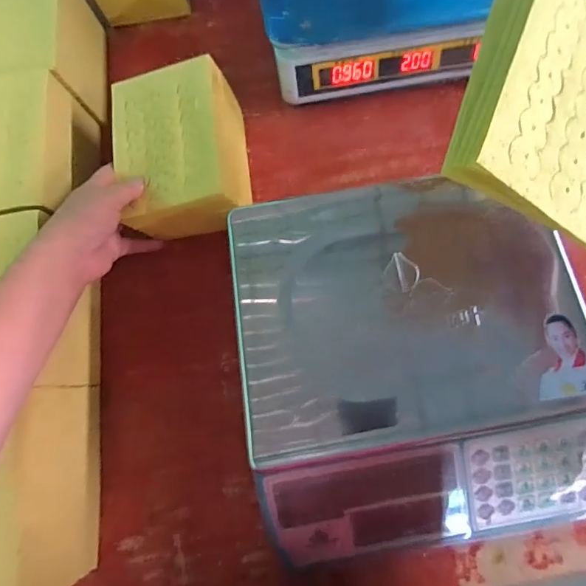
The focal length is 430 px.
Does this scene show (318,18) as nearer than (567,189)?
No

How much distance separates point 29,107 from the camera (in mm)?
454

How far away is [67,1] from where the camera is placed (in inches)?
20.05

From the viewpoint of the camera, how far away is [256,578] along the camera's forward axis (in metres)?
0.431

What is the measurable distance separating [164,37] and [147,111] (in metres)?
0.231

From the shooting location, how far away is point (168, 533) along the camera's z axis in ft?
1.470

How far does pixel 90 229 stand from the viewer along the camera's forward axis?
1.298 feet

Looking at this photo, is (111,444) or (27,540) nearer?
(27,540)

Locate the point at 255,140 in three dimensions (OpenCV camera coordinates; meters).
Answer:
(-0.046, -0.197, 0.541)

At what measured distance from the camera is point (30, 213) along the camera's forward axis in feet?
1.365

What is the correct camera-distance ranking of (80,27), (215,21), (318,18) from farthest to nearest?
(215,21)
(80,27)
(318,18)

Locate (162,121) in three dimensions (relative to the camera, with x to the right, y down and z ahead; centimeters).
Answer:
(-13.4, -18.0, 44.6)

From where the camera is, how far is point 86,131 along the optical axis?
0.525 meters

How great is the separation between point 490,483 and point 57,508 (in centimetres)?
36.1

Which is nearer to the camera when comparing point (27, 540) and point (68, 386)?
point (27, 540)

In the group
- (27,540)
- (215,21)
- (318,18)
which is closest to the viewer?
(27,540)

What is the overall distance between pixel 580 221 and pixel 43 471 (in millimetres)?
430

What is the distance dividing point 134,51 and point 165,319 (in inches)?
15.41

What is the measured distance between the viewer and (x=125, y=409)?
0.484 m

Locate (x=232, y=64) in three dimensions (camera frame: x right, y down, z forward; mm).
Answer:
(-81, -310, 562)

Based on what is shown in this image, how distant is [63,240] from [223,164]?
15.9 centimetres

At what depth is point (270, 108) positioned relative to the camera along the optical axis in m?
0.545
